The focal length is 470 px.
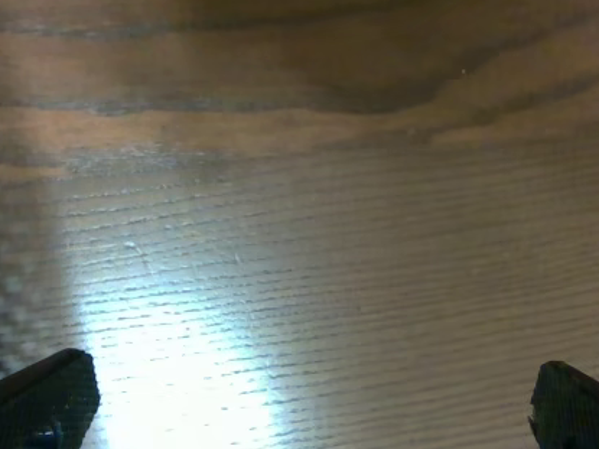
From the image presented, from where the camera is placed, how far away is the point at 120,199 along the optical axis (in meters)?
0.18

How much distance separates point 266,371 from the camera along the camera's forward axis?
0.20 metres

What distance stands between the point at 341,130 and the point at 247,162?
38mm

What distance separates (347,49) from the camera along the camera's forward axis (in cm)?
17.5

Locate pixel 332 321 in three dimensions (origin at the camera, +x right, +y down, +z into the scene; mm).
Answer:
(14, 40, 196)

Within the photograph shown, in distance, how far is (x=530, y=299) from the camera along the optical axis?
0.20m

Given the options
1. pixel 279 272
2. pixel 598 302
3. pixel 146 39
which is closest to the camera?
pixel 146 39

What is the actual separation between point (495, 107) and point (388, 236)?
0.07 meters

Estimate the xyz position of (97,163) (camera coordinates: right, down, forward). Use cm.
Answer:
(-7.4, -2.2, 17.3)

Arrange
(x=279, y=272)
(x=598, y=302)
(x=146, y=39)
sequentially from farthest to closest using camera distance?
(x=598, y=302)
(x=279, y=272)
(x=146, y=39)

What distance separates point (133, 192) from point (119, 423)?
0.316 feet

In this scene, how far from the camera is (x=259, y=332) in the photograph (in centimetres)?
19.3

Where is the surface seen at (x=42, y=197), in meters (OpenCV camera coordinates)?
(-0.094, -0.010, 0.173)

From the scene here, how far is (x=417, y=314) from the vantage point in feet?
0.66

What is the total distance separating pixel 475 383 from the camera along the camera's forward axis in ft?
0.69

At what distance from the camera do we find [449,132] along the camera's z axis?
7.32 inches

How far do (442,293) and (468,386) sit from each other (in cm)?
4.7

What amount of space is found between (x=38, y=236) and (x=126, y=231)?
0.03 meters

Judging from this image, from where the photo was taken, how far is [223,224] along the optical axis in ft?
0.60

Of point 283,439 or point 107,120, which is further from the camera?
point 283,439

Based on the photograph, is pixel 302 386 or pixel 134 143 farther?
pixel 302 386

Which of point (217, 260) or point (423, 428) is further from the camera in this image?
point (423, 428)

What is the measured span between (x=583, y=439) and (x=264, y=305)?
130 millimetres
